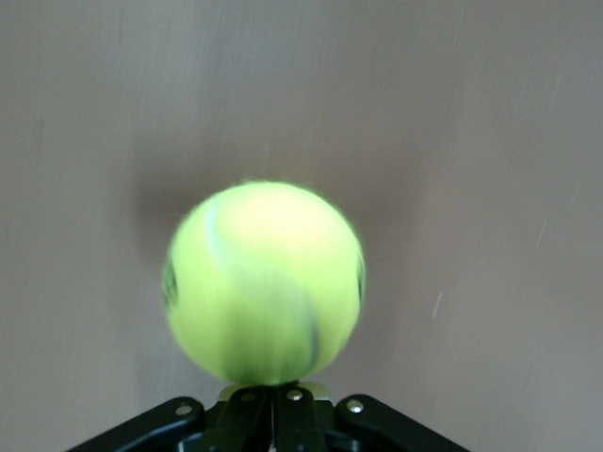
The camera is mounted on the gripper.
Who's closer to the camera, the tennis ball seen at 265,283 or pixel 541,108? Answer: Checking the tennis ball seen at 265,283 against pixel 541,108, the one with less depth is the tennis ball seen at 265,283.
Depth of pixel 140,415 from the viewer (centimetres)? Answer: Relative to the camera, pixel 140,415 sits at a depth of 10.7 centimetres.
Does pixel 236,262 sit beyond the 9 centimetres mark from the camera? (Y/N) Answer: Y
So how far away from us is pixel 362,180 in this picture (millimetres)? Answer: The range from the camera to pixel 362,180 is 157 millimetres.
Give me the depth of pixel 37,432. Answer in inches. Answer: From the lens, pixel 37,432 is about 6.4 inches away.
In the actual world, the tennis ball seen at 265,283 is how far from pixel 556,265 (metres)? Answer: The vector from the tennis ball seen at 265,283 to pixel 556,265 has a length of 0.155 metres.
